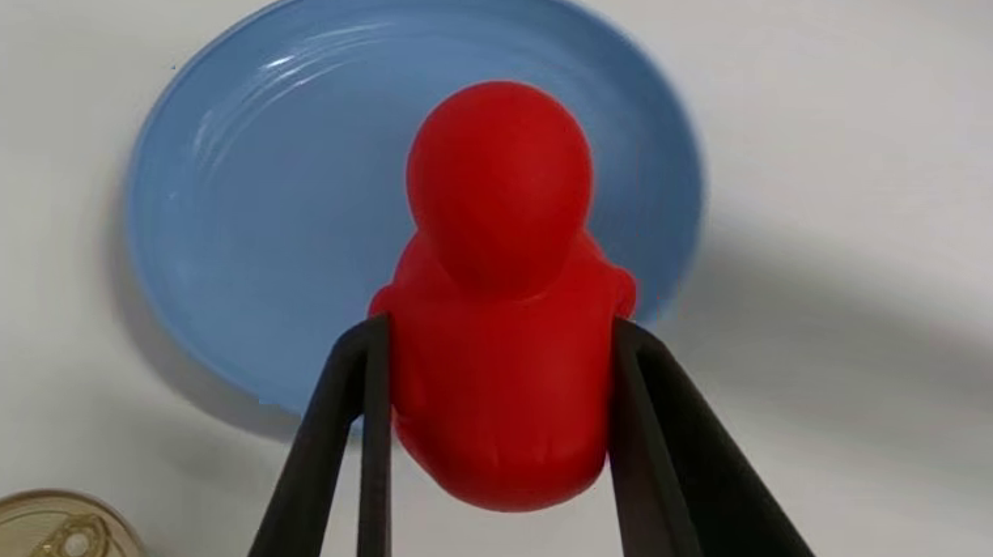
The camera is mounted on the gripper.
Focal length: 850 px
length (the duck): 5.3 centimetres.
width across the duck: 3.3 centimetres.
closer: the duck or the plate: The duck.
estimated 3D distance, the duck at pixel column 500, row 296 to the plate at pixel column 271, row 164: 23.7 centimetres.
